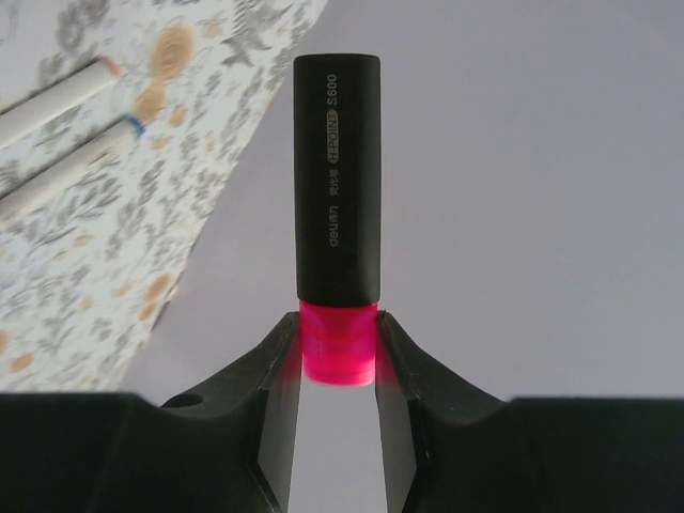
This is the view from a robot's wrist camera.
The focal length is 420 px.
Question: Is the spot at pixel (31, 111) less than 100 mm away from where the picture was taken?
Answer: No.

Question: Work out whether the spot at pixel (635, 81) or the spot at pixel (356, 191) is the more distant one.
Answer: spot at pixel (635, 81)

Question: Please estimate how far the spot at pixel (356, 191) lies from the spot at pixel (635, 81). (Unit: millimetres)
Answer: 454

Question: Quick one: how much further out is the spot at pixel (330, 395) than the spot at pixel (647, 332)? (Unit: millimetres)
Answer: 102

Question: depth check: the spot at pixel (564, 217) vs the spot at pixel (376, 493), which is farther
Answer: spot at pixel (376, 493)

